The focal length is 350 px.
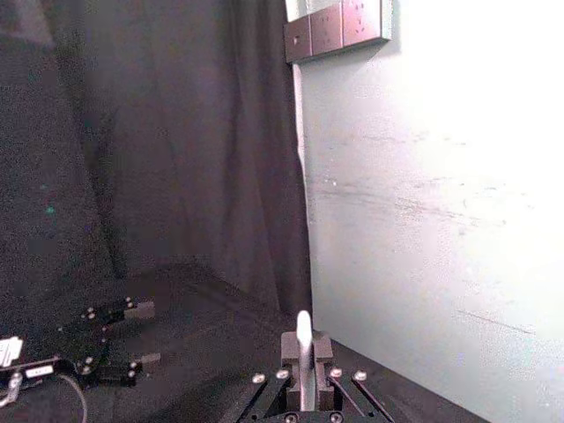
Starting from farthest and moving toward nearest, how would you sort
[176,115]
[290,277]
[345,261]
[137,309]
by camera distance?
[290,277] → [345,261] → [176,115] → [137,309]

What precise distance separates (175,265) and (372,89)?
2.054 feet

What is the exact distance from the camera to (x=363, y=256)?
839 millimetres

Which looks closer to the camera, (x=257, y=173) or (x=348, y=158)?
(x=348, y=158)

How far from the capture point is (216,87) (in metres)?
0.823

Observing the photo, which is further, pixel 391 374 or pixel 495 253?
pixel 495 253

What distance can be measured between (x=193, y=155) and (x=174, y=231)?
0.646ft

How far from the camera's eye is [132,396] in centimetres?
44.4

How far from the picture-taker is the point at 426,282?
2.394 feet

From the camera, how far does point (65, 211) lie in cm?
73.3

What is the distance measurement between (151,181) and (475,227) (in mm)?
697

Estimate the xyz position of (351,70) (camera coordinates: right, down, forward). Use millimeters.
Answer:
(152, -310, 754)

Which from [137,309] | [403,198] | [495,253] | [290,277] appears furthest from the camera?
[290,277]

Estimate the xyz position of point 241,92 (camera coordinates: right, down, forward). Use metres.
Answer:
(-0.099, -0.291, 0.846)

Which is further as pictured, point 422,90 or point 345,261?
point 345,261

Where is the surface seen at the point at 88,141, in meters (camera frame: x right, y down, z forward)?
(-0.408, -0.149, 0.728)

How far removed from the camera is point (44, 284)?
2.417 feet

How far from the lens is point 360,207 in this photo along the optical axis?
81.5 centimetres

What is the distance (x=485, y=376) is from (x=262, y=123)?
734 mm

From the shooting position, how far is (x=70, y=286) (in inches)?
30.35

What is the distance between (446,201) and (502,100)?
19.7cm

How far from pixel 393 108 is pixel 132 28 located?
0.564 m

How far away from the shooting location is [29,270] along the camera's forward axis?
0.715 metres
